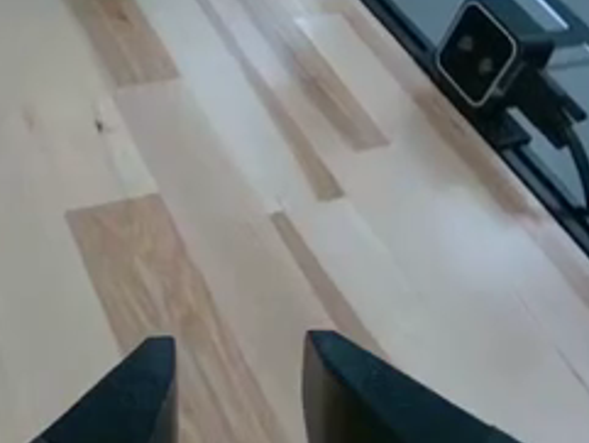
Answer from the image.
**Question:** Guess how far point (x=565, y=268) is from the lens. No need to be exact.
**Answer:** 40 cm.

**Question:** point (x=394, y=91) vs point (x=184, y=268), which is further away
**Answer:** Point (x=394, y=91).

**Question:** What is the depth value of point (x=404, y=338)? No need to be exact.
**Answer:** 34 cm.

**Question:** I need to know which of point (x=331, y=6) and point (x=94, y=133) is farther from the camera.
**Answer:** Point (x=331, y=6).

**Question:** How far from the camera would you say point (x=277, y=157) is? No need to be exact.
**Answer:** 40 cm.

